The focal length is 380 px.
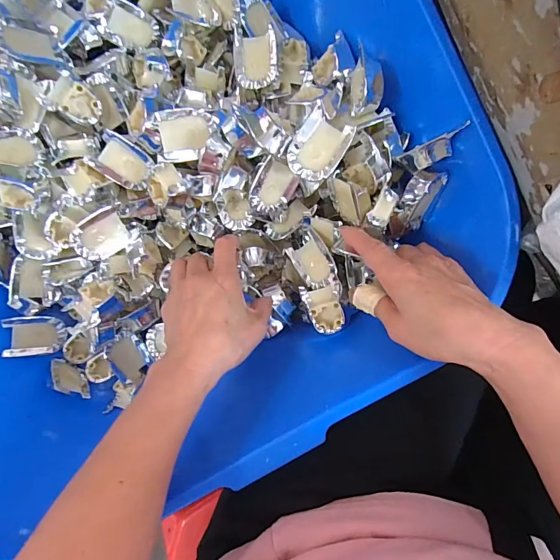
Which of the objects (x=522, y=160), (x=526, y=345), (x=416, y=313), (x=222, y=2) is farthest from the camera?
(x=222, y=2)

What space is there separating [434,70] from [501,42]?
51mm

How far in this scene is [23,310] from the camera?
0.38 metres

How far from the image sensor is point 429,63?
30.2cm

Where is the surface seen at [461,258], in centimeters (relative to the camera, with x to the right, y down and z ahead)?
(15.6, -1.9, 32.4)

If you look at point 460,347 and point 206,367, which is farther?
point 206,367

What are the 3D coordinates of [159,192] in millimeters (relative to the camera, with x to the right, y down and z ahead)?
(-107, -78, 334)

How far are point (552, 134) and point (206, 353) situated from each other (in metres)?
0.28

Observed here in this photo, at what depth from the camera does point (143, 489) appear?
230 mm

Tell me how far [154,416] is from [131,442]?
2.0 centimetres

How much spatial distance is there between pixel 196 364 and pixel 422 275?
0.565ft

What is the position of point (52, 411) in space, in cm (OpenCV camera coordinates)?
(-22.4, 12.9, 37.1)

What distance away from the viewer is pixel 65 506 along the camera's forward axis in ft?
0.71

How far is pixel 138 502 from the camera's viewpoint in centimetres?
22.6

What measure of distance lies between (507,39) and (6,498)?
516mm

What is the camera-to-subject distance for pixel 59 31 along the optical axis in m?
0.36

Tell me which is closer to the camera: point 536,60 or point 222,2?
point 536,60

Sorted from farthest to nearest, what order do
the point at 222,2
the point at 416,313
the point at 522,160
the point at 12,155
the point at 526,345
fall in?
the point at 222,2 > the point at 12,155 > the point at 522,160 > the point at 416,313 > the point at 526,345

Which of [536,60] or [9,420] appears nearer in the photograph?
[536,60]

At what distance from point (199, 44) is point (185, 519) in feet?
1.70

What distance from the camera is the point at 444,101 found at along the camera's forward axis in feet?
1.00

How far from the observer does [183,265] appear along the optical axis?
0.34 meters

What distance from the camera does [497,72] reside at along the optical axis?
0.890 feet
